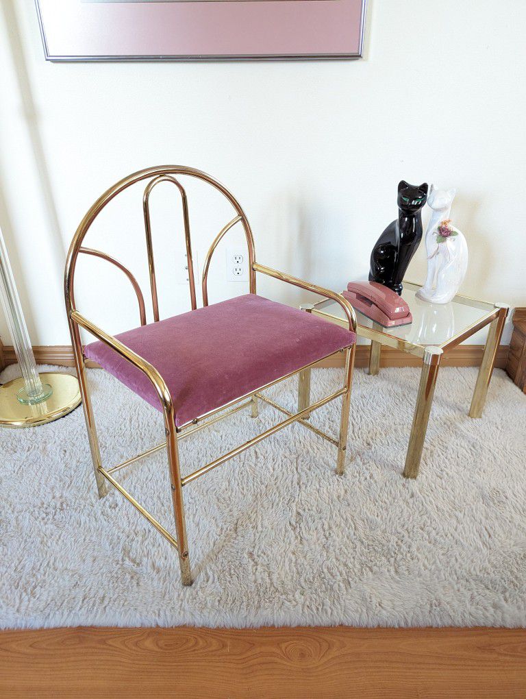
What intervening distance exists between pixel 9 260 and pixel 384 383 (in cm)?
138

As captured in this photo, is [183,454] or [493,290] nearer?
[183,454]

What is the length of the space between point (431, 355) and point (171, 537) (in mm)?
731

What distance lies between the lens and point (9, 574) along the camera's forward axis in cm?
106

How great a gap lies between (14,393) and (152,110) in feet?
3.46

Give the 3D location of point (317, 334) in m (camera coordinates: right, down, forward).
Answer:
(0.13, -0.03, 1.13)

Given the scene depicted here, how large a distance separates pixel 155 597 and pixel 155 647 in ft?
0.31

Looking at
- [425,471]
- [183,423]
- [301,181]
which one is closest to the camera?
[183,423]

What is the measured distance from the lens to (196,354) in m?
1.00

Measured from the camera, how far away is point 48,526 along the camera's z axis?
119 cm

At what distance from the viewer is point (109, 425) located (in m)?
1.55

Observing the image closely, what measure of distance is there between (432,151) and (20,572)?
166 cm

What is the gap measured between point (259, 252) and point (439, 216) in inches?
24.4

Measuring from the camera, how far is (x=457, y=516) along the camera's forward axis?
1.22 metres

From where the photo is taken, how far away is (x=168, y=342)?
1055mm

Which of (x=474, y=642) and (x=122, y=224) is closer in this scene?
(x=474, y=642)

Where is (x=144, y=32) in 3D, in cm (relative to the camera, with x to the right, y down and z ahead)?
(-34, -91, 139)

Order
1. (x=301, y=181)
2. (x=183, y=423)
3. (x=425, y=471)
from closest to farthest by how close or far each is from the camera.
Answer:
(x=183, y=423)
(x=425, y=471)
(x=301, y=181)

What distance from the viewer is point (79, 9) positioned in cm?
136

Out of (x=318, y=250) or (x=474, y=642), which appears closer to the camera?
(x=474, y=642)

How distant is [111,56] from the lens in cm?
141

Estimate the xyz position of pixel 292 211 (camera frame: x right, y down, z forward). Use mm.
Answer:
(100, -474, 1667)

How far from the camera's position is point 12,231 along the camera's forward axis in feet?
5.49
